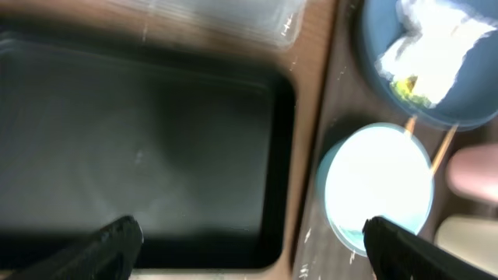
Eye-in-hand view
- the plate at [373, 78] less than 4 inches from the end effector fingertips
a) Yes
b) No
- b) No
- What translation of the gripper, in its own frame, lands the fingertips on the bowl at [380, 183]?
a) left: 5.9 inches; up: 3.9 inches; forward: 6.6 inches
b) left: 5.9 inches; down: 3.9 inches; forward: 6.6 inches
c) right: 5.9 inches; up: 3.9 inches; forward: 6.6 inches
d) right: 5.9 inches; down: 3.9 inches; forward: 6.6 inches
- d) right: 5.9 inches; down: 3.9 inches; forward: 6.6 inches
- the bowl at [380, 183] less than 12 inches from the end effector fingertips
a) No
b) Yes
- b) Yes
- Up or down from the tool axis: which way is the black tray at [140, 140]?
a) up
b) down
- b) down
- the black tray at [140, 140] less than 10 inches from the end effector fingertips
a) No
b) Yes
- b) Yes
